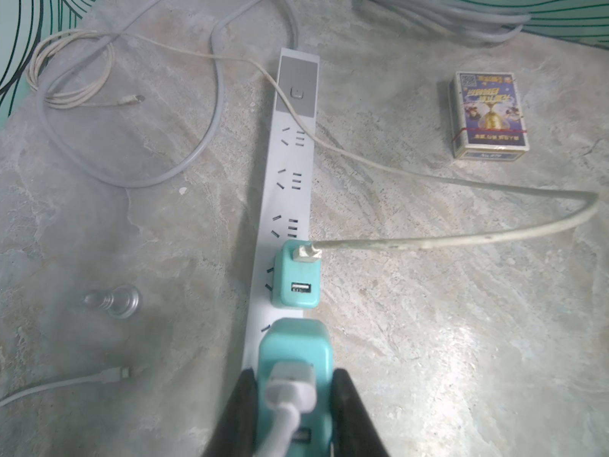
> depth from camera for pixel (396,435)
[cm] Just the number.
20.6
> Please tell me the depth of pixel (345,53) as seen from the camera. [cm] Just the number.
31.7
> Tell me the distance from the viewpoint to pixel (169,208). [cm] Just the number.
25.9
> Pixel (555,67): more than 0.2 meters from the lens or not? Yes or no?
Yes
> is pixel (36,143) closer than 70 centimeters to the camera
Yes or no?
Yes
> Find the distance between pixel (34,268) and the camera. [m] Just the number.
0.240
